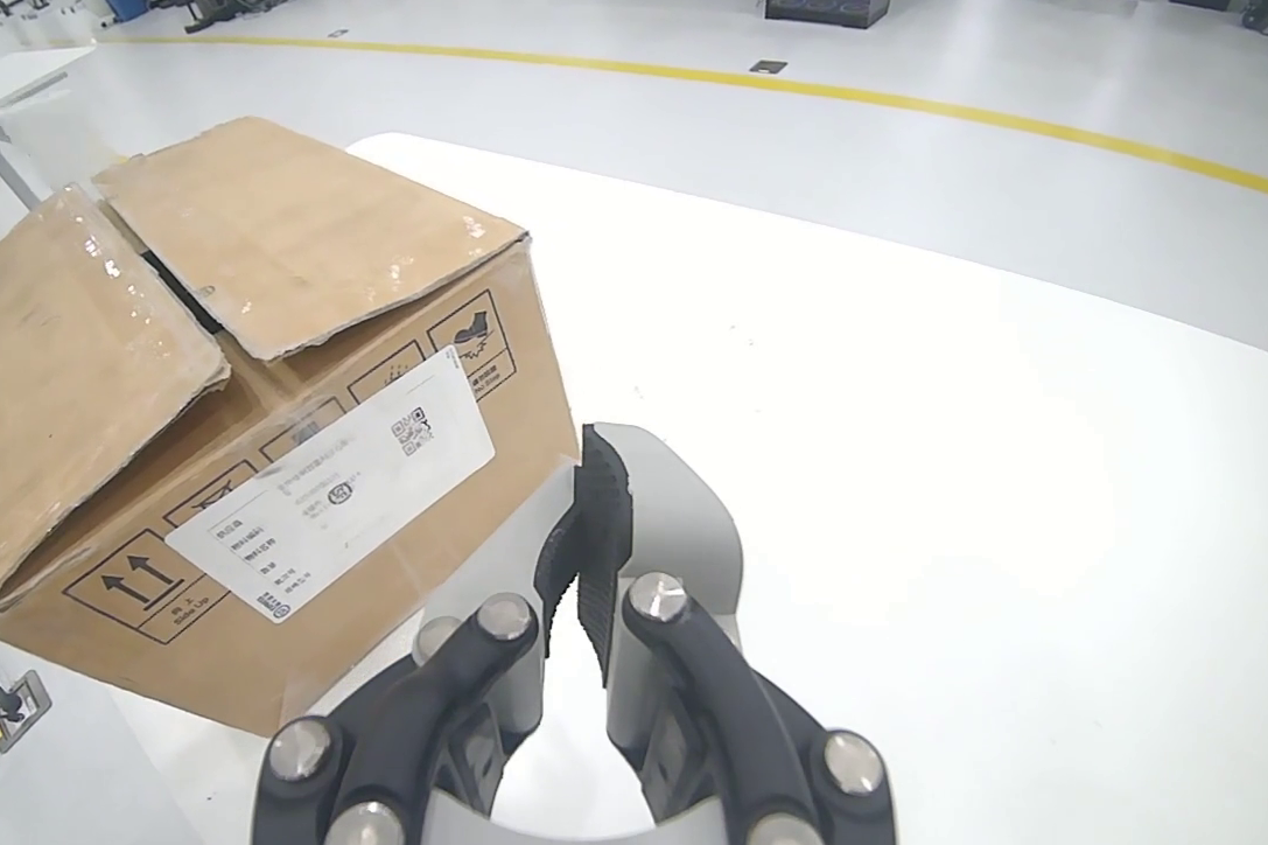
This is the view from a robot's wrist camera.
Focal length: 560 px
Q: To be horizontally centred in the wrist-camera photo, does the box near (191, 504) need to move right or left?
1. left
2. right
A: 2
Q: Which way sideways should the white label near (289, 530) move so that it sits halfway across the photo horizontally?
1. left
2. right
A: 2
